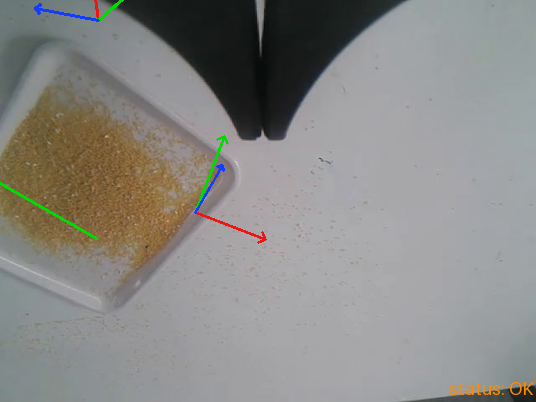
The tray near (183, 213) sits 421 millimetres from the camera.
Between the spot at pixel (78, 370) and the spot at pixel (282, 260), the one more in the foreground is the spot at pixel (282, 260).
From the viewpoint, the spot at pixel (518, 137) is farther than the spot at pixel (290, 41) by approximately 331 millimetres.
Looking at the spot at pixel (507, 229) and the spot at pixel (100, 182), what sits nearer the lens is the spot at pixel (100, 182).
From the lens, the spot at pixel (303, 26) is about 66 millimetres away.
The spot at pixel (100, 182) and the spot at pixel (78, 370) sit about 311 millimetres from each other.
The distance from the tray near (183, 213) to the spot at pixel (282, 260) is 128 millimetres.
